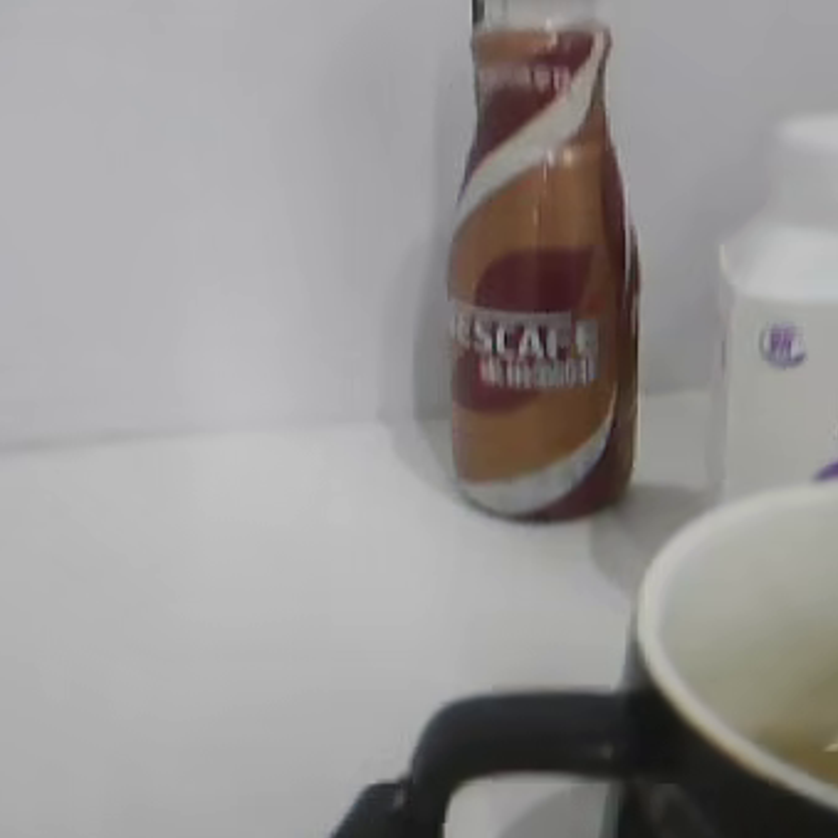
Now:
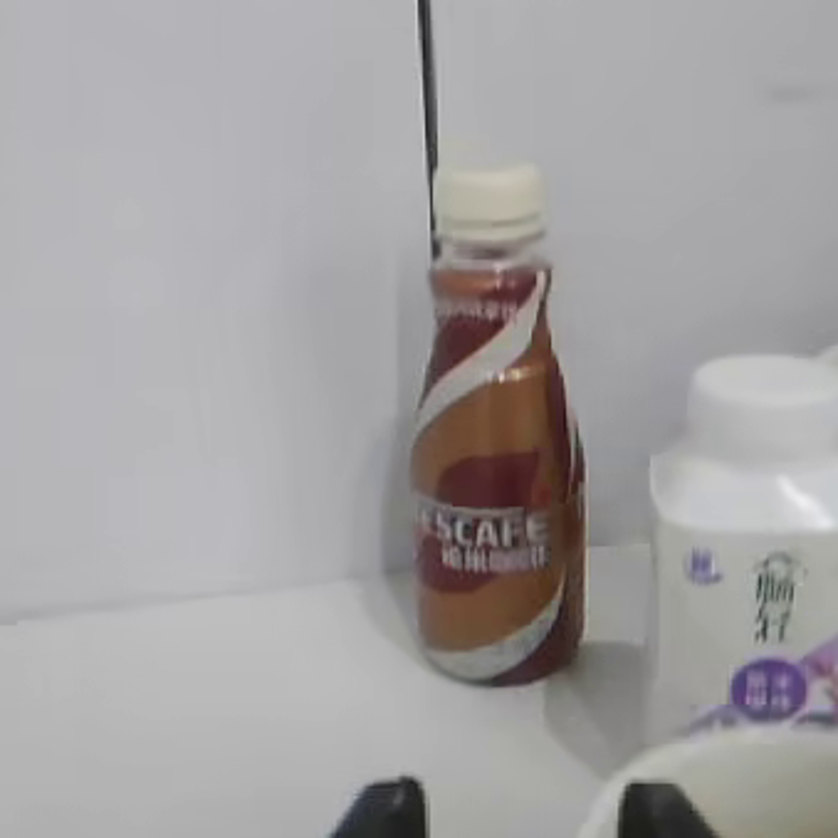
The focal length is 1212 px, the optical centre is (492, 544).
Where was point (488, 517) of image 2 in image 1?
[532, 324]
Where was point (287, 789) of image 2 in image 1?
[307, 617]
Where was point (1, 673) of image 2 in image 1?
[2, 503]
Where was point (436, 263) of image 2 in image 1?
[480, 28]
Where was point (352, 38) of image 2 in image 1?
out of view
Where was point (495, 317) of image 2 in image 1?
[546, 86]
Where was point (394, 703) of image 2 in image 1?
[425, 538]
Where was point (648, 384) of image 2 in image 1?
[710, 209]
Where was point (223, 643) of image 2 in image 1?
[241, 479]
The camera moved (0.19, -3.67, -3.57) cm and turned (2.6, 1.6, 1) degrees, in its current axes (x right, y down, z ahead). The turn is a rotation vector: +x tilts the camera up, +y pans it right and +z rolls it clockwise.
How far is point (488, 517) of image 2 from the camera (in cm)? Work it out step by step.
Match in image 1: (532, 324)
Lens distortion: small
Corrected for the turn = (532, 324) rotated by (-2.6, -1.6, -1) degrees = (495, 380)
Parallax in y = 380 - 517 = -137 px
Pixels from centre = 380 - 544 = -164 px
Depth = (focal length · move down - pixels from centre · move ahead) / parallax = (1212 · (-3.67) - (-164) · (-3.57)) / (-137) = (-4448.04 - 585.48) / (-137) = -5033.52 / (-137) = 36.7 cm
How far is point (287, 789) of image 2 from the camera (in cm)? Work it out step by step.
Match in image 1: (307, 617)
Lens distortion: small
Corrected for the turn = (307, 617) rotated by (-2.6, -1.6, -1) degrees = (273, 676)
Parallax in y = 676 - 789 = -113 px
Pixels from centre = 676 - 544 = 132 px
Depth = (focal length · move down - pixels from centre · move ahead) / parallax = (1212 · (-3.67) - 132 · (-3.57)) / (-113) = (-4448.04 - (-471.24)) / (-113) = -3976.8 / (-113) = 35.2 cm
